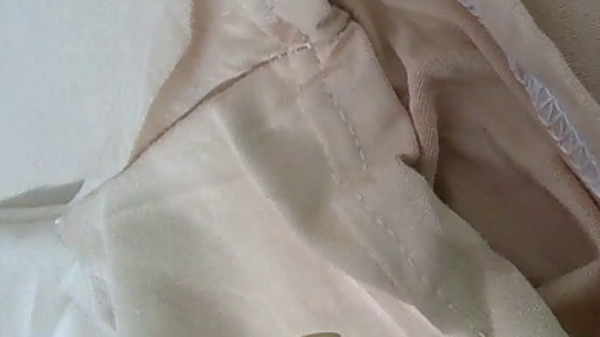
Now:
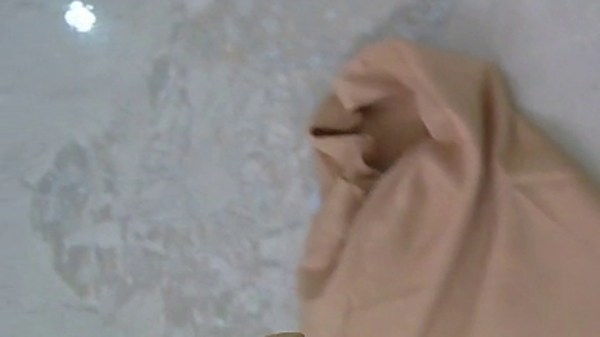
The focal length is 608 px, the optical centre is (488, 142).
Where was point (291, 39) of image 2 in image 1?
out of view
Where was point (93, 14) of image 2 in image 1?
out of view
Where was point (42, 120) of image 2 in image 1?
out of view
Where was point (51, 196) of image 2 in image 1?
out of view
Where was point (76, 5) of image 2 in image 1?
out of view
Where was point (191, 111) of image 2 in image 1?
out of view
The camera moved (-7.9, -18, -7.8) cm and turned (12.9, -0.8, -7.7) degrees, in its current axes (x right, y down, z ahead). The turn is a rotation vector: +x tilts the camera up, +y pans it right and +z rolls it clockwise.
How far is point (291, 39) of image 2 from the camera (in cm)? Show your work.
Same point in image 1: out of view, so can't triangulate
Estimated depth ~ 24.2 cm
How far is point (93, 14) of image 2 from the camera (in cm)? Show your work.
Same point in image 1: out of view, so can't triangulate
Estimated depth ~ 28.3 cm
